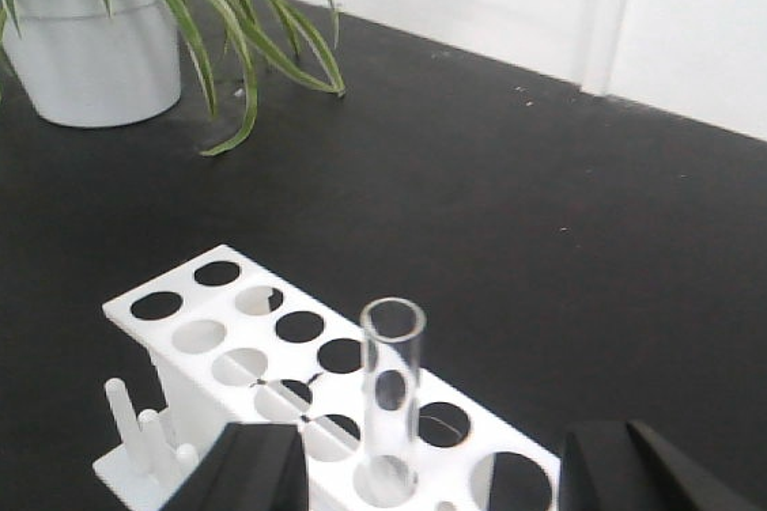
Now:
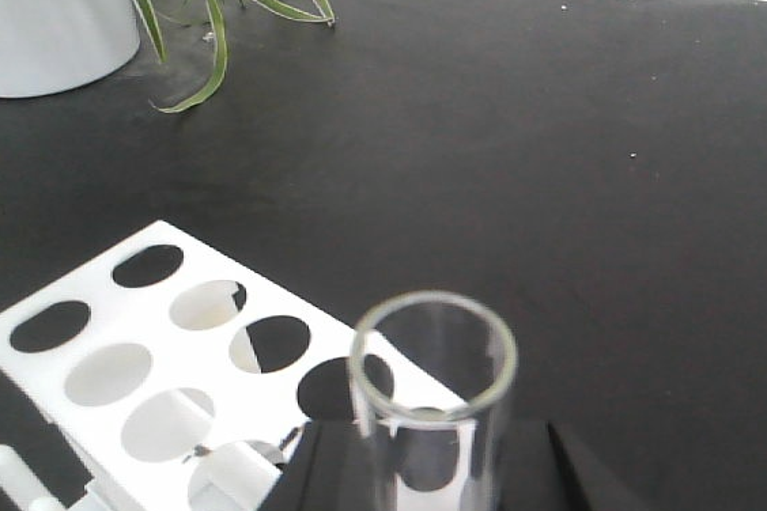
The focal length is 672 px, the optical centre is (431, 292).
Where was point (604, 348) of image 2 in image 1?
[520, 366]
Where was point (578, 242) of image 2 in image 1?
[513, 290]
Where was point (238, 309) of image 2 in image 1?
[278, 305]
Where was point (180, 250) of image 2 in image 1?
[238, 265]
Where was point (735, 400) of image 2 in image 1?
[604, 408]
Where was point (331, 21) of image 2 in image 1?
[341, 92]
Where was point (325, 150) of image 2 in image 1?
[329, 199]
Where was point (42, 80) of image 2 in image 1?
[101, 117]
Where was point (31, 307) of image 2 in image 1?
[142, 293]
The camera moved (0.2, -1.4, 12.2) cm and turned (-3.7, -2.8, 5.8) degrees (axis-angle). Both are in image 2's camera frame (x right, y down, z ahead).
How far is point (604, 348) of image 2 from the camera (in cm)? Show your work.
In image 1: (520, 366)
Lens distortion: small
Corrected for the turn = (520, 366) rotated by (3.7, 2.8, -5.8) degrees = (558, 312)
Parallax in x = 558 - 604 = -46 px
Pixels from centre = 558 - 431 = 127 px
Depth = (focal length * move right - pixels from centre * move ahead) / parallax = (672 * 0.2 - 127 * 12.2) / (-46) = (134.4 - 1549.4) / (-46) = -1415 / (-46) = 30.8 cm
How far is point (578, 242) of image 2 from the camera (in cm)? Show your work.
In image 1: (513, 290)
Lens distortion: small
Corrected for the turn = (513, 290) rotated by (3.7, 2.8, -5.8) degrees = (544, 236)
Parallax in x = 544 - 578 = -34 px
Pixels from centre = 544 - 431 = 113 px
Depth = (focal length * move right - pixels from centre * move ahead) / parallax = (672 * 0.2 - 113 * 12.2) / (-34) = (134.4 - 1378.6) / (-34) = -1244.2 / (-34) = 36.6 cm
